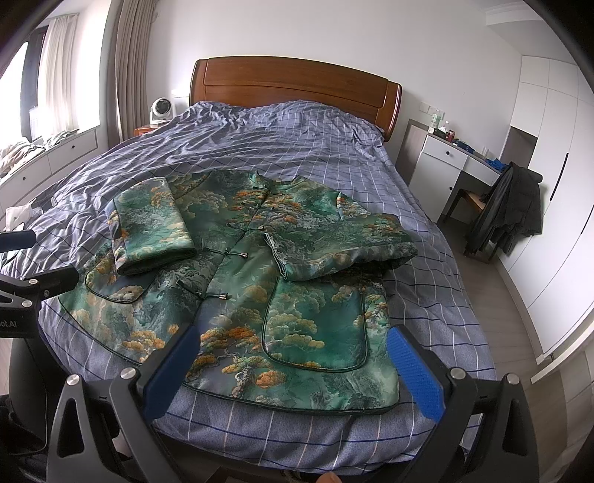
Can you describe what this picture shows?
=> A green patterned jacket with its sleeves folded in lies on a bed with a checked cover, with robot grippers in the foreground and a desk and white cabinets in the background.
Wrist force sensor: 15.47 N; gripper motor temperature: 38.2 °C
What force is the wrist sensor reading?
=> The wrist force sensor reads 15.47 N.
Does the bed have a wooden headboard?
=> Yes, it does.
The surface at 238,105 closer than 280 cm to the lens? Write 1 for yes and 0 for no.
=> 1
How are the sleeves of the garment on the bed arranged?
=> Folded in over the front.
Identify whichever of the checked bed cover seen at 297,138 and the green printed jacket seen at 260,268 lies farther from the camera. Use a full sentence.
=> Between the checked bed cover seen at 297,138 and the green printed jacket seen at 260,268, the object deeper in the scene is the checked bed cover.
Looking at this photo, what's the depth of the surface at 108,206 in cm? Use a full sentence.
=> The surface at 108,206 sits 38 cm from the camera.
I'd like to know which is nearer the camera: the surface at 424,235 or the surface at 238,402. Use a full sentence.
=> For the surface at 424,235 versus the surface at 238,402, closer to the camera is the surface at 238,402.
